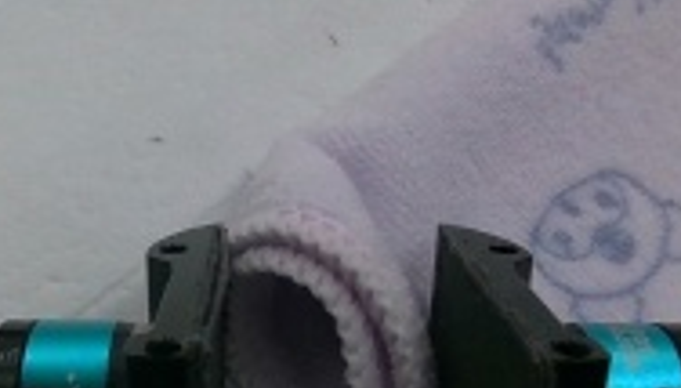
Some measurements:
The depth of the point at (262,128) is 5 inches.
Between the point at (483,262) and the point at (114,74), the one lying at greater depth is the point at (114,74).
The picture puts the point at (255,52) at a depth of 6 inches.
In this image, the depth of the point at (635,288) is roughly 4 inches.
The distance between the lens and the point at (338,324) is 3 inches.
